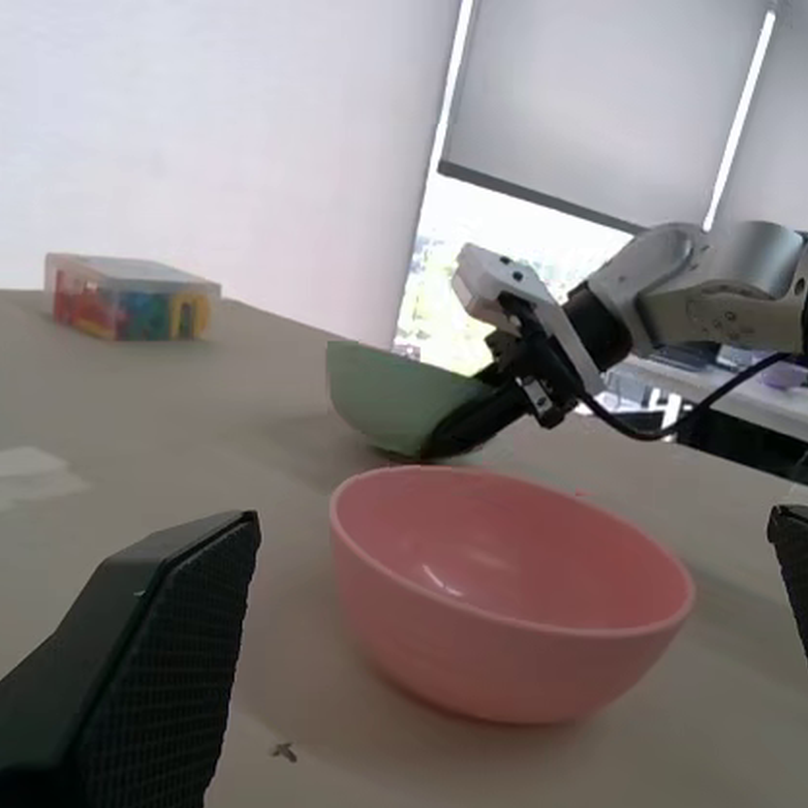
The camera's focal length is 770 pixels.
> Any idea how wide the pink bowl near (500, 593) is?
Around 11.0 cm, I'd say.
